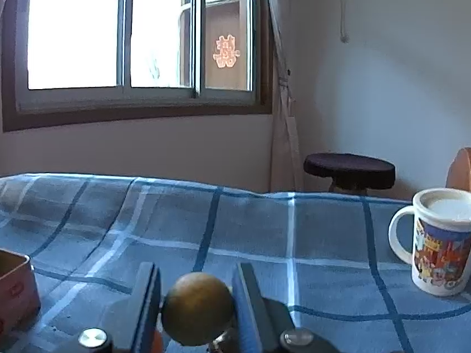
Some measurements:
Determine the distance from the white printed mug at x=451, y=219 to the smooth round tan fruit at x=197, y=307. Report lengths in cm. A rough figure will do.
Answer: Roughly 29 centimetres
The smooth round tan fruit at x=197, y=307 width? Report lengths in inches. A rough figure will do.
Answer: Roughly 1 inch
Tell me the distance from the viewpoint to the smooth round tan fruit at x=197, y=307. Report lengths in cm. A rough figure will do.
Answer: Roughly 11 centimetres
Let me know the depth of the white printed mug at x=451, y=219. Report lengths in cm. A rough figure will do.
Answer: Roughly 26 centimetres
